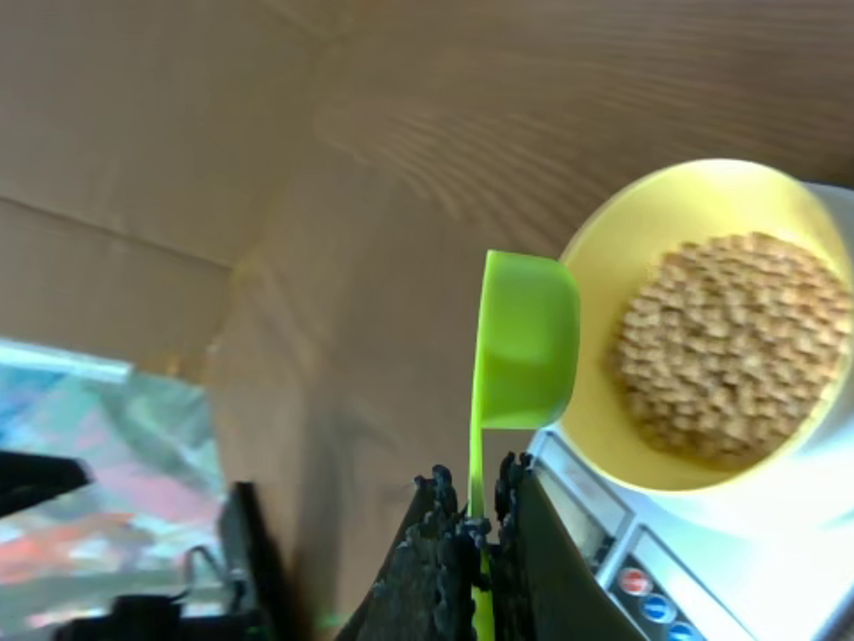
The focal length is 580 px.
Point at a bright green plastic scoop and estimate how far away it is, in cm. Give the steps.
Position in the image: (529, 300)
Edge pixels: (473, 383), (570, 391)
Size in the image = sqrt((570 - 473)^2 + (391 - 383)^2) = 97 px
Actual size: about 2.1 cm
Distance from the camera = focal length * actual size / size in the image = 580 * 2.1 / 97 = 12.6 cm
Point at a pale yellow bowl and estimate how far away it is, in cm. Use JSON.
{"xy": [700, 202], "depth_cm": 22.5}
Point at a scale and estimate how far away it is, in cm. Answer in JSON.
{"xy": [746, 561], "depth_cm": 21.8}
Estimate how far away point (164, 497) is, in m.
1.039
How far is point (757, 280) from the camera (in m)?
0.218
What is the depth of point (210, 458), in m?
1.049
